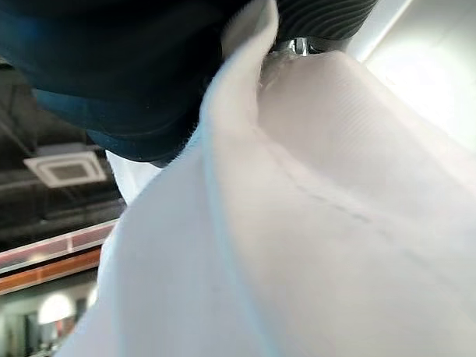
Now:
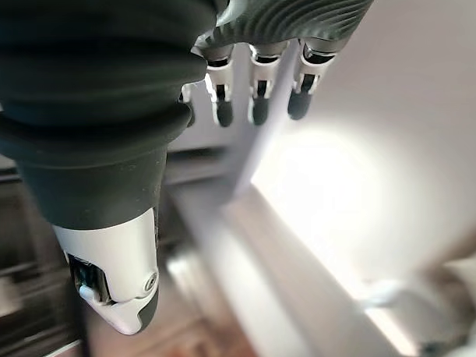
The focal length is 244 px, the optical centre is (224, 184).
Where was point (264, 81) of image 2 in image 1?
moved
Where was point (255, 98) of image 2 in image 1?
moved
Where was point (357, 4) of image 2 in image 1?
on the gripper
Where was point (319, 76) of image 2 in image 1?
moved
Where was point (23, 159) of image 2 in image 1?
on the gripper
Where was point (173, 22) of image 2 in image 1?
on the gripper
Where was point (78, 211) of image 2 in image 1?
on the gripper
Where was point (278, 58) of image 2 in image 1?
moved
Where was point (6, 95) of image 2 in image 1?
on the gripper
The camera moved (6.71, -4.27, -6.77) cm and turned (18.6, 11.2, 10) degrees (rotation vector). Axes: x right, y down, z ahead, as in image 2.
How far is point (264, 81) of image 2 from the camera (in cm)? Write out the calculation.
Same point in image 1: it moved, so can't triangulate
Estimated depth ≈ 14.6 cm
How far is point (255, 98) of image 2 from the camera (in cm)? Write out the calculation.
Same point in image 1: it moved, so can't triangulate
Estimated depth ≈ 15.6 cm
